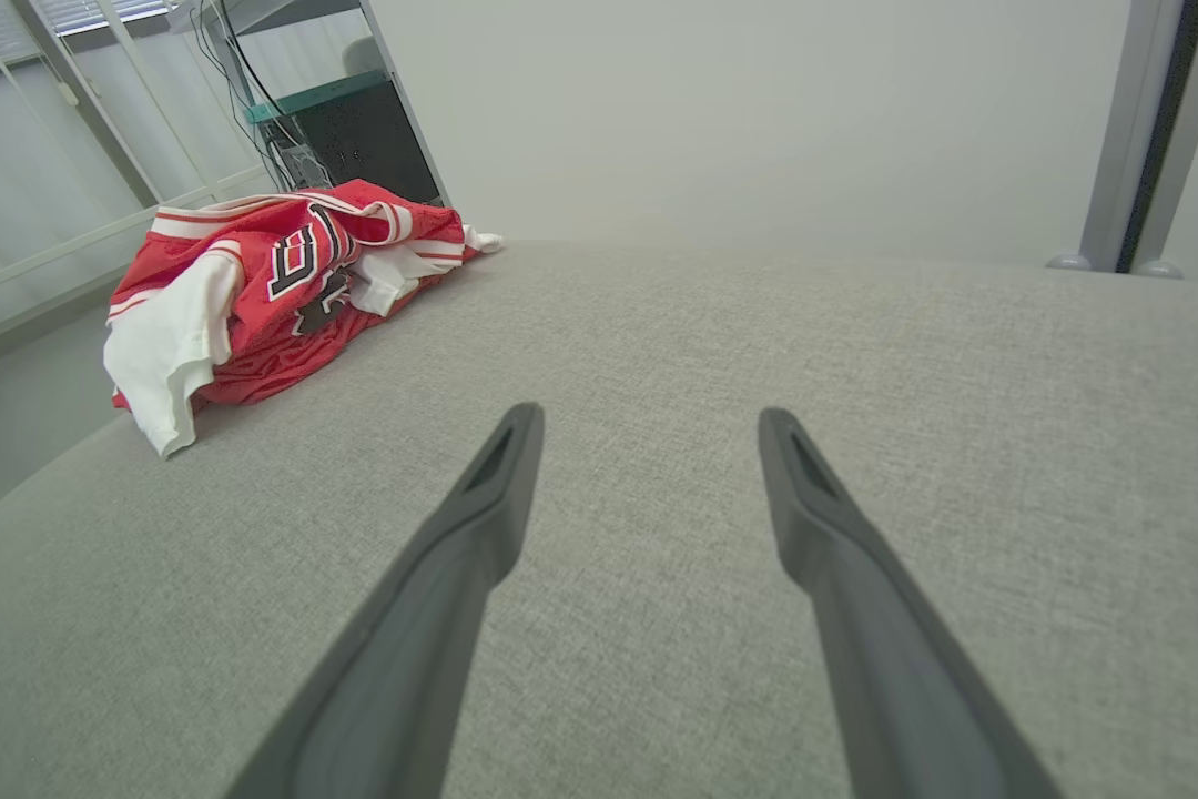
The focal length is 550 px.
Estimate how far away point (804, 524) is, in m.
0.081
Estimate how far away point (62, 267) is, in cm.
194.4
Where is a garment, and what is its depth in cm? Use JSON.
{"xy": [240, 312], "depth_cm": 31.2}
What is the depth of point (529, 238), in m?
0.959
